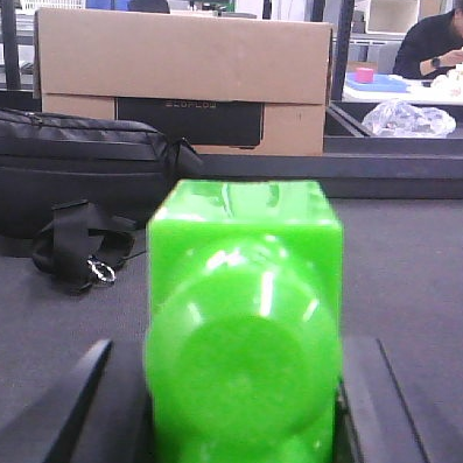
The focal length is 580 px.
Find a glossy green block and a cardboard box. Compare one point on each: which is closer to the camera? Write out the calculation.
Glossy green block: at (243, 342), depth ≈ 7.7 cm
Cardboard box: at (238, 85), depth ≈ 91.1 cm
Depths: 7.7 < 91.1
Closer: glossy green block
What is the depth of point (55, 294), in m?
0.652
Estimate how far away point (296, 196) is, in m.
0.106
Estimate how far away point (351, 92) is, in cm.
210.5
